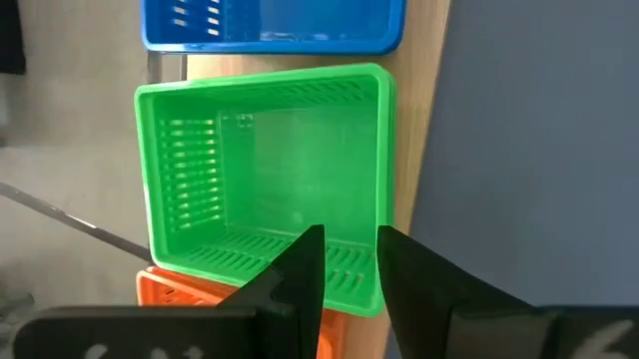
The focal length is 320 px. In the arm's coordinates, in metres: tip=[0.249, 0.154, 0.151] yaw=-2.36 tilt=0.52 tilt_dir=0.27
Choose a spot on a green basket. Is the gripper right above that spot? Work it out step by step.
Green basket: at (266, 179)
Where the gripper would land: (430, 185)
Error right in the image ~ -0.135 m
Error up in the image ~ 0.003 m
Image right, in the arm's axes = (cos(yaw), sin(yaw)) = (cos(-2.36), sin(-2.36)) = (-0.710, -0.704)
Image up, in the arm's axes = (-sin(yaw), cos(yaw)) = (0.704, -0.710)
Move = error right * image right + error up * image up = -0.135 * (-0.710, -0.704) + 0.003 * (0.704, -0.710) = (0.098, 0.093) m
Target = tip + move = (0.249, 0.154) + (0.098, 0.093) = (0.347, 0.247) m
Length of the move = sqrt(0.098**2 + 0.093**2) = 0.135 m
Lined up (within 0.02 m)? 0.135 >= 0.02, so no
